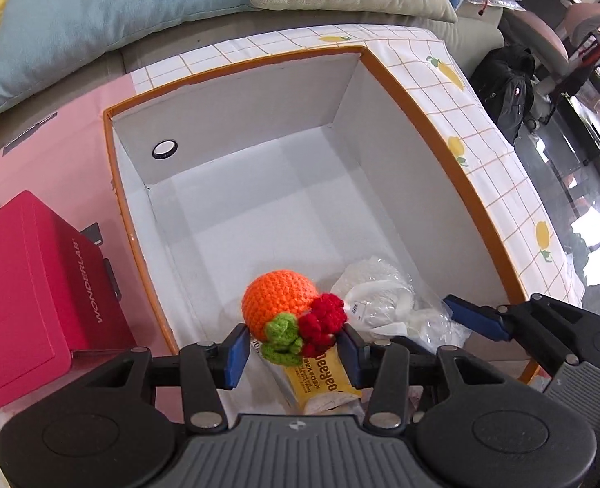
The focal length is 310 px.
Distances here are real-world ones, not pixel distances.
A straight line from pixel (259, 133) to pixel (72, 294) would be 21.4 cm long.
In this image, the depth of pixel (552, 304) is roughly 13.8 cm.
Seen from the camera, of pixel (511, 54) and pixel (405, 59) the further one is pixel (511, 54).
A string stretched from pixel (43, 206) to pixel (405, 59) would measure 48.2 cm.
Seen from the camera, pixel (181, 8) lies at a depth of 29.3 cm.
